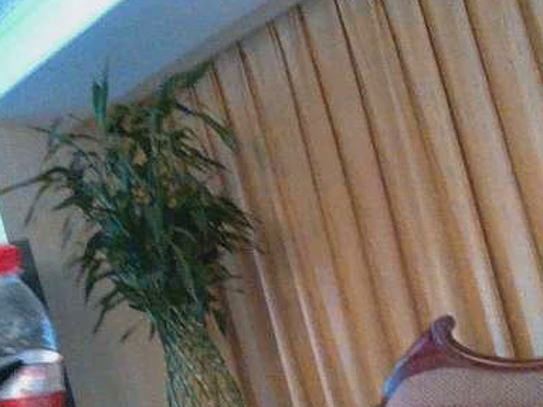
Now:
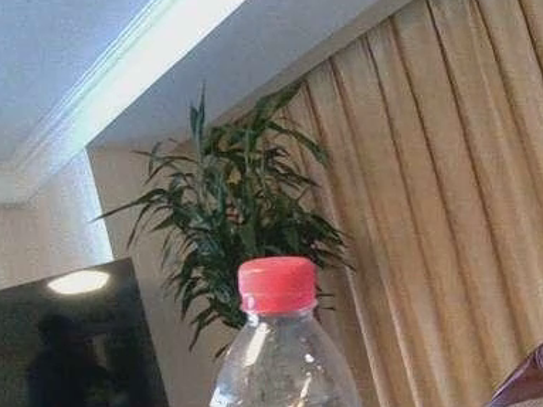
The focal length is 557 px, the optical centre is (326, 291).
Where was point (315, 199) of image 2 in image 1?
[223, 182]
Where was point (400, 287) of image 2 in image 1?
[307, 270]
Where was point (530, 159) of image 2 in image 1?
[428, 149]
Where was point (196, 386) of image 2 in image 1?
[100, 373]
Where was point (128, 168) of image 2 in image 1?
[23, 144]
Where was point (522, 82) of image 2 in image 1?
[420, 76]
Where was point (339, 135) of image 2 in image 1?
[246, 119]
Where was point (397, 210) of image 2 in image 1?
[304, 195]
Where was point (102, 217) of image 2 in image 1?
out of view
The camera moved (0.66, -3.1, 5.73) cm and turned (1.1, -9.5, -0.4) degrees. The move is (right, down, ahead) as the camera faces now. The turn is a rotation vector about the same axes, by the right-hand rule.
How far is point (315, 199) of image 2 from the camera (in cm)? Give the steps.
Same point in image 1: (223, 182)
Lens distortion: small
With the camera's turn undone = (223, 182) rotated by (-1.1, 9.5, 0.4) degrees = (317, 194)
Disparity in y = 194 - 199 = -5 px, too small to triangulate
Depth ≈ 278.3 cm
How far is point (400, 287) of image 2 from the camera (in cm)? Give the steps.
Same point in image 1: (307, 270)
Lens distortion: small
With the camera's turn undone = (307, 270) rotated by (-1.1, 9.5, 0.4) degrees = (400, 281)
Disparity in y = 281 - 287 = -6 px, too small to triangulate
Depth ≈ 255.0 cm
